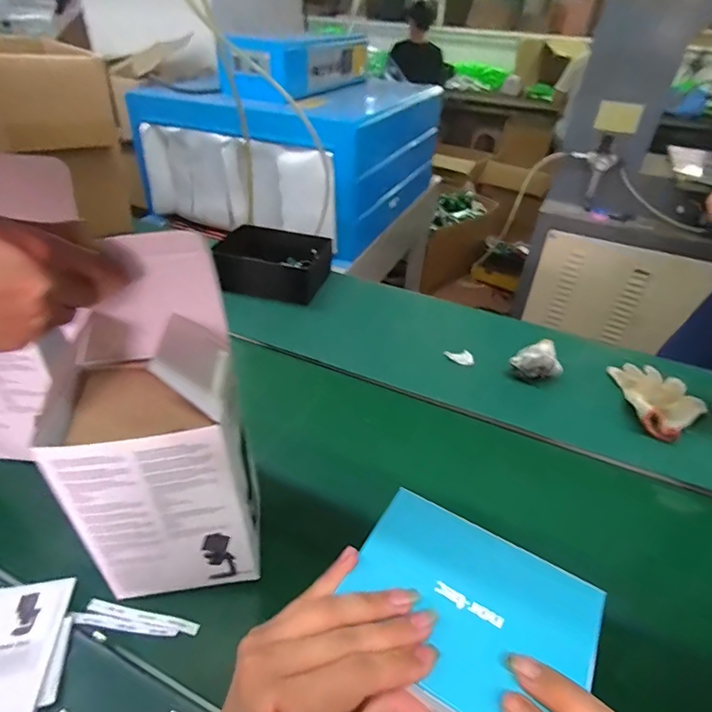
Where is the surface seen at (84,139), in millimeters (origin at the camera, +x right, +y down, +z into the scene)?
(-644, -515, 1128)

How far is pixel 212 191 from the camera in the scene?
1.521 m

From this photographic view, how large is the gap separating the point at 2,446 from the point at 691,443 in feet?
3.296

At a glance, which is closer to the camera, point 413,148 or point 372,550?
point 372,550

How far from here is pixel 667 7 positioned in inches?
57.84

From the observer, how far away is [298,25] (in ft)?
7.296

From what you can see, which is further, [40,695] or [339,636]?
[40,695]

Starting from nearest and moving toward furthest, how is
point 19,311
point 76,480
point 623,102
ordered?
point 19,311, point 76,480, point 623,102

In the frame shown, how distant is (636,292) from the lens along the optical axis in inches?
65.59

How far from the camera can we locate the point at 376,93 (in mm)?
1843

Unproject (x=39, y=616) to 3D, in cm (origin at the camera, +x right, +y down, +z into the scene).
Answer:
(-31.8, 26.1, 47.6)

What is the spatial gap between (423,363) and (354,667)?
2.220ft

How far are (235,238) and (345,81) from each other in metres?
0.964

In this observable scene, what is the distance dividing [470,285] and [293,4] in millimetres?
1684

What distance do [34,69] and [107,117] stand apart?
19.0 centimetres

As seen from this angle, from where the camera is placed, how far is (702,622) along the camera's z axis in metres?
0.746

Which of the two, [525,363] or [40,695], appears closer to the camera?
[40,695]

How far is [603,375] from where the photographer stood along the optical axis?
87.3 cm

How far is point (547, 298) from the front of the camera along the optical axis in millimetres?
1815

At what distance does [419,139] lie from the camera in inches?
69.45

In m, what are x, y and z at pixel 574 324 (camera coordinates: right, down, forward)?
(0.832, -0.121, 1.811)

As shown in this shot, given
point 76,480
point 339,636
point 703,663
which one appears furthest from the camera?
point 703,663

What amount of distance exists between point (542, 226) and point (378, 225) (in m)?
0.625
